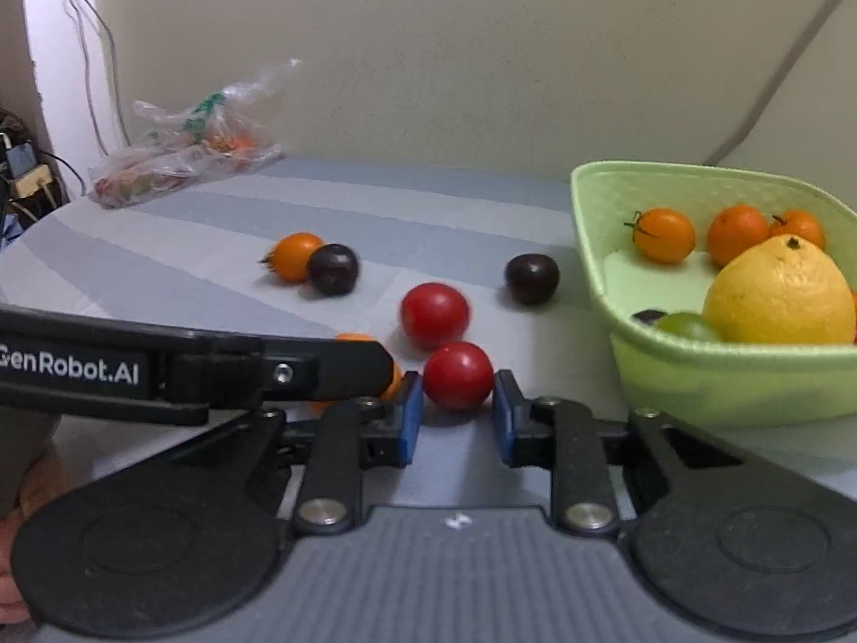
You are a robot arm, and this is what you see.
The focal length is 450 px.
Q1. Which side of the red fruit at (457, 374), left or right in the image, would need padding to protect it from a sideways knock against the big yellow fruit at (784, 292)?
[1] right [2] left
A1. 1

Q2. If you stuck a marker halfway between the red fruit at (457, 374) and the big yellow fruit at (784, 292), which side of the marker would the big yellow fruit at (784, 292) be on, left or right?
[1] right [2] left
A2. 1

